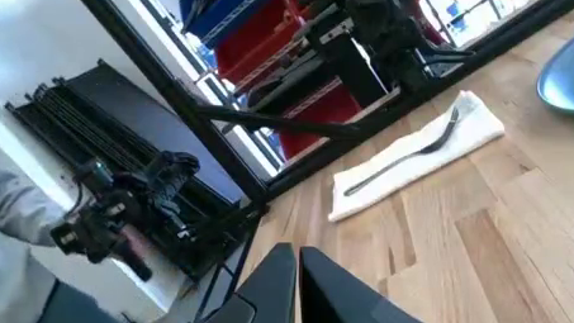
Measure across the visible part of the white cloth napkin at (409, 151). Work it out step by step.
Physical size: about 22.9 cm
Edge pixels: (333, 193), (488, 109)
Size in pixels = sqrt((488 - 333)^2 + (193 - 109)^2) = 176 px
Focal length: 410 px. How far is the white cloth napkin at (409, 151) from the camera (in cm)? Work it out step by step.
Distance = focal length * physical size / size in pixels = 410 * 22.9 / 176 = 53.3 cm
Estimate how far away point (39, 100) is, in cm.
271.9
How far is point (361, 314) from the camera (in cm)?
6.7
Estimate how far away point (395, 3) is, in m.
0.510
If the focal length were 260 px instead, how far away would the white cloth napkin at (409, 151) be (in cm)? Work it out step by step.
Distance = focal length * physical size / size in pixels = 260 * 22.9 / 176 = 33.8 cm
